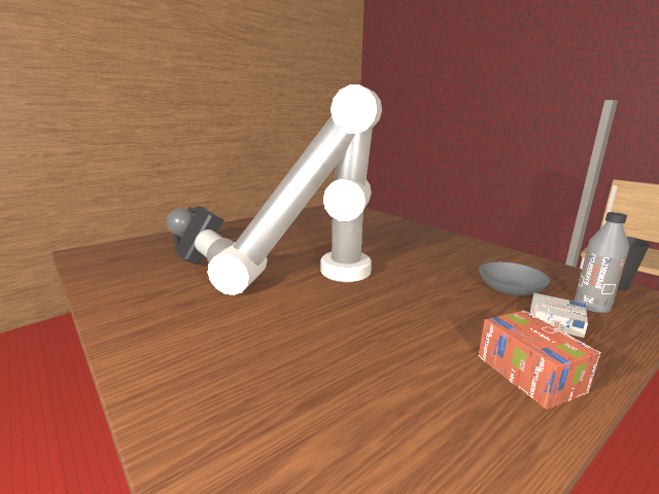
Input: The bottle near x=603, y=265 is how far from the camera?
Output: 69.8 cm
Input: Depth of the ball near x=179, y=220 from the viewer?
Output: 90.9 cm
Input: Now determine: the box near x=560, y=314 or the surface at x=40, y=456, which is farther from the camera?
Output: the surface at x=40, y=456
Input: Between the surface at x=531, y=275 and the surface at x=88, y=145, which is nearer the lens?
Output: the surface at x=531, y=275
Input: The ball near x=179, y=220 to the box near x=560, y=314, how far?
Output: 80.9 cm
